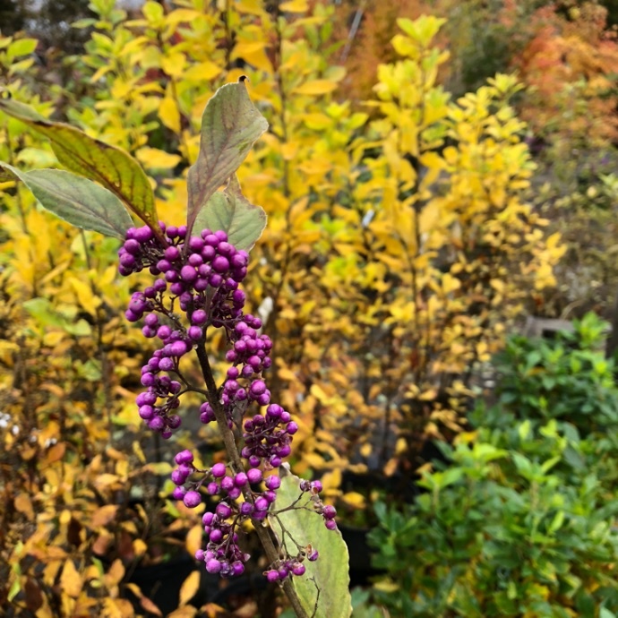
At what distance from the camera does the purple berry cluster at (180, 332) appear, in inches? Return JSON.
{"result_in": 12.7}
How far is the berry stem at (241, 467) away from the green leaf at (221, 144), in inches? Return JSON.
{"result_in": 5.0}
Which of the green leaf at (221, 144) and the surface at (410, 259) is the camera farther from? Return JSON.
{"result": "surface at (410, 259)"}
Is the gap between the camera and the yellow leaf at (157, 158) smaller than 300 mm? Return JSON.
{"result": false}
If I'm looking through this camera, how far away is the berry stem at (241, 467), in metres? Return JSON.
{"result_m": 0.329}
